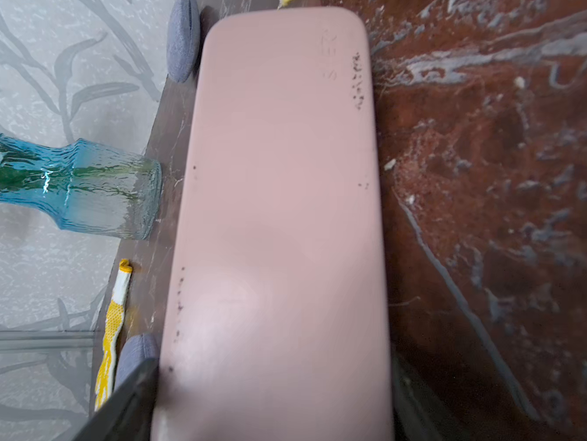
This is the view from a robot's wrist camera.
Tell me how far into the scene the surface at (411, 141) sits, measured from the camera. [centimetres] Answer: 11.6 centimetres
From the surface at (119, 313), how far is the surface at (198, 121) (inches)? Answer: 18.5 inches
